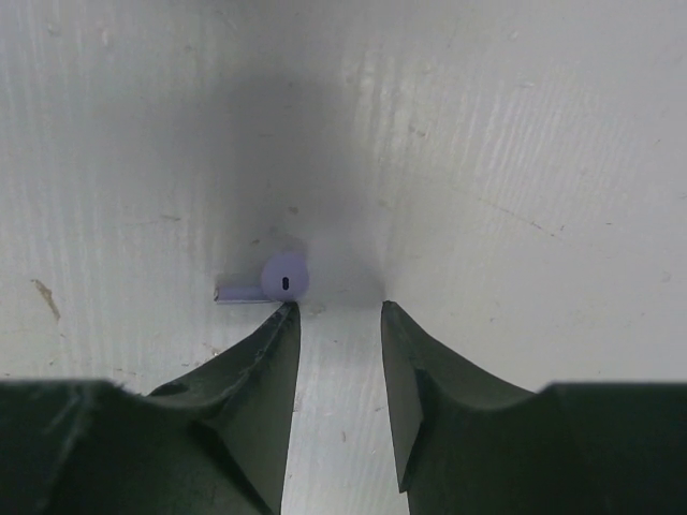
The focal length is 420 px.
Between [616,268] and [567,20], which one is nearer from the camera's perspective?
[567,20]

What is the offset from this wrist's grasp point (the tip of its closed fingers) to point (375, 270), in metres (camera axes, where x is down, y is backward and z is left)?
(-0.014, -0.001, -0.012)

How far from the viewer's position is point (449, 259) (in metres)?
0.152

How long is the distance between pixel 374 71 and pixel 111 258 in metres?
0.100

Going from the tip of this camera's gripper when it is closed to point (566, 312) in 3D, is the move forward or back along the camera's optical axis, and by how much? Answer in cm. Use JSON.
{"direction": "forward", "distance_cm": 2.3}

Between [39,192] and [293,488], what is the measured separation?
0.540 feet

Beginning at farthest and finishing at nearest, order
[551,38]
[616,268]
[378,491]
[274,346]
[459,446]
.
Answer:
[378,491] > [616,268] > [551,38] > [274,346] > [459,446]

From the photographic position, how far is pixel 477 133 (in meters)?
0.132

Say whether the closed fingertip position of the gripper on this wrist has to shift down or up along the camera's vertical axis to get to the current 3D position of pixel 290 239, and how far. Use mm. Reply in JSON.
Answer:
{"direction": "up", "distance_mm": 25}

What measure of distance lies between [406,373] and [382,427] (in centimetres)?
11.0

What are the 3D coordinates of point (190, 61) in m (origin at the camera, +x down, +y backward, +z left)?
(-0.054, -0.112, 0.042)

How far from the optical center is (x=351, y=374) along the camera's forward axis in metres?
0.171

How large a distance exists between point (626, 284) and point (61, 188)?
0.681ft

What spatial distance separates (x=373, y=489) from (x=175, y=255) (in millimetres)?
154

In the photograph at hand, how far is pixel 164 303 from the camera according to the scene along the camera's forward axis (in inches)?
5.66

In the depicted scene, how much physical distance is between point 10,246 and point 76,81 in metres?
0.056

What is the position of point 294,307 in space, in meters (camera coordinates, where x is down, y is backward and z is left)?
(0.016, -0.141, 0.017)

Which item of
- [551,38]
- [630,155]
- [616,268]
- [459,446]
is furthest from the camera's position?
[616,268]

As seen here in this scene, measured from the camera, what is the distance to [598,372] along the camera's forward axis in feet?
0.634

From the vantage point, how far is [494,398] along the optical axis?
6.8cm

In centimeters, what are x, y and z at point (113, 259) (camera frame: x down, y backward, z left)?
(0.0, -13.4, 7.5)

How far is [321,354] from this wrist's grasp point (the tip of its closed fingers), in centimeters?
2.5

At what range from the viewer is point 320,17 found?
0.111 metres

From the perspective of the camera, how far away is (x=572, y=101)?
0.132 metres

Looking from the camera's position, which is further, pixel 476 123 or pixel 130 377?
pixel 130 377

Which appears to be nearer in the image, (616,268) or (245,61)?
(245,61)

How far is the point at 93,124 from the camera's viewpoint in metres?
0.115
